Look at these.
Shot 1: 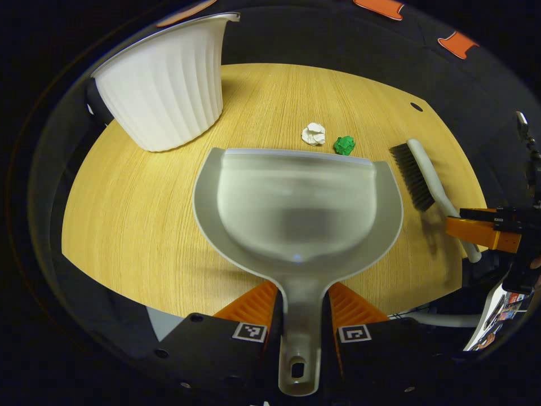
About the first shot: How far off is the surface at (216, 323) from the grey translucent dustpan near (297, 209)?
11.9 cm
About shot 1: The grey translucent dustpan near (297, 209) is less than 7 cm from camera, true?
no
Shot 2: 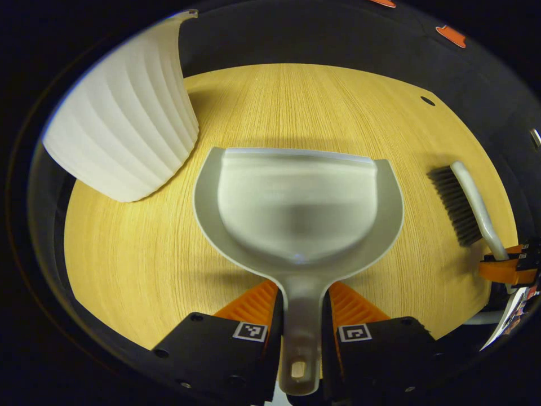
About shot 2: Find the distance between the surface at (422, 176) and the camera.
16.3 cm
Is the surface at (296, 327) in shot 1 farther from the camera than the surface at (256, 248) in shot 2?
no
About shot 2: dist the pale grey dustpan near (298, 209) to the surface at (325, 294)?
7.9 cm
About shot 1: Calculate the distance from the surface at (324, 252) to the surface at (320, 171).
8.4 cm
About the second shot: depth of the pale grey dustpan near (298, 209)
14.6 cm
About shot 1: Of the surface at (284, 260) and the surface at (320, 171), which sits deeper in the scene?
the surface at (320, 171)
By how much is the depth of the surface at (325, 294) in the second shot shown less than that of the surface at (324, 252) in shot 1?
3.9 cm
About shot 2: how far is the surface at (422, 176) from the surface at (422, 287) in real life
15.1 cm
